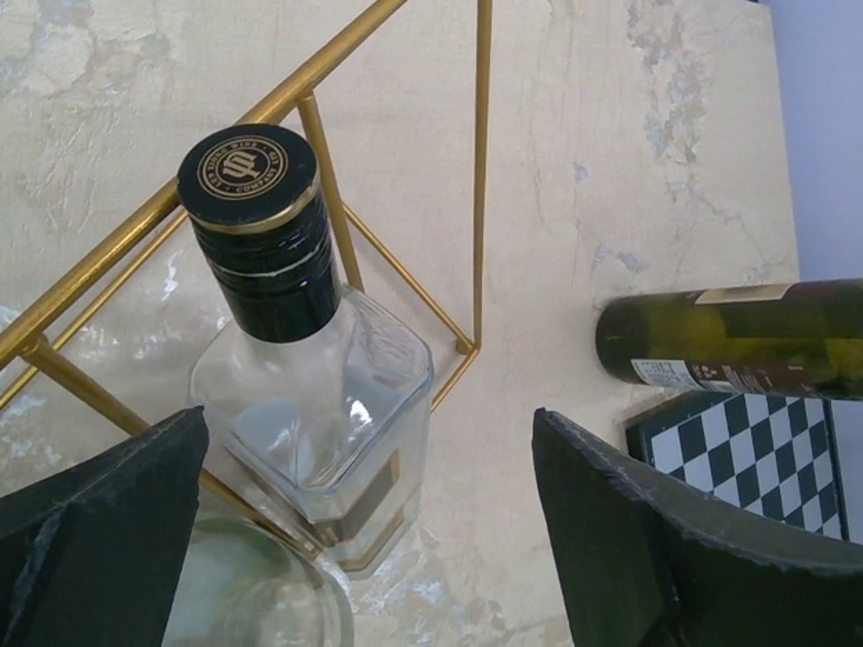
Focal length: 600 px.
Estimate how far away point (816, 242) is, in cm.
65.7
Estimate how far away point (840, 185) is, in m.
0.633
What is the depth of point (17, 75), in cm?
29.1
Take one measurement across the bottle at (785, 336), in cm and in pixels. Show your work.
Actual size ≈ 7.0 cm
Endpoints: (785, 284), (785, 395)
Apparent size = 395 - 284 = 111 px
